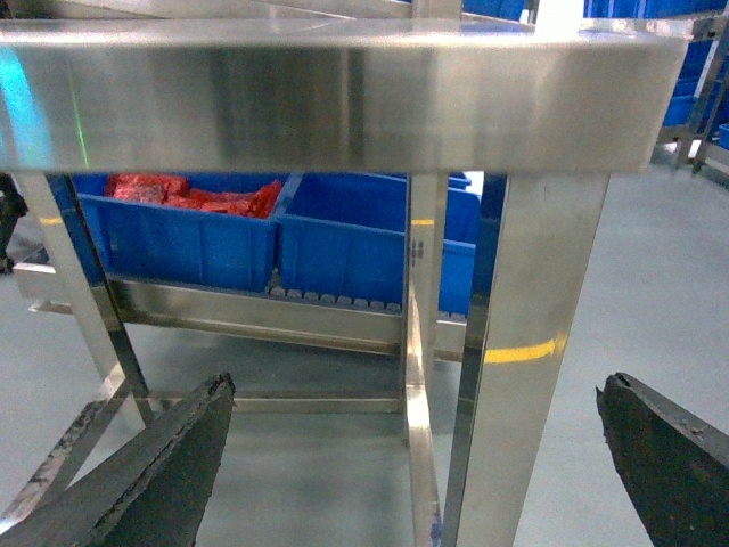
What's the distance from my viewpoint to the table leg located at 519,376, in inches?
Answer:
Looks like 8.0 inches.
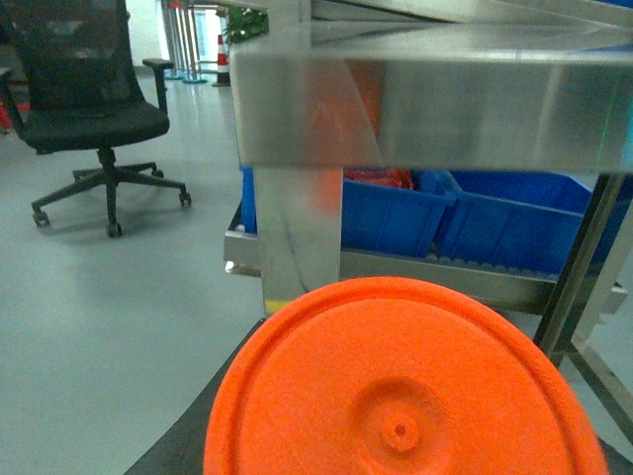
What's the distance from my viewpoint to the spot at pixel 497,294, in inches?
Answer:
Looks like 38.1 inches.
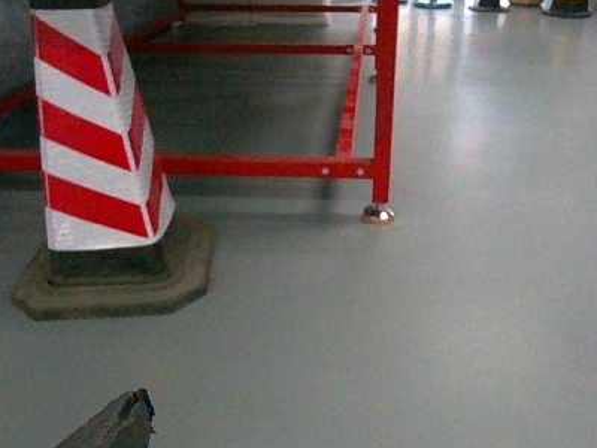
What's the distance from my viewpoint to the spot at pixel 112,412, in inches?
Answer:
Looks like 3.7 inches.
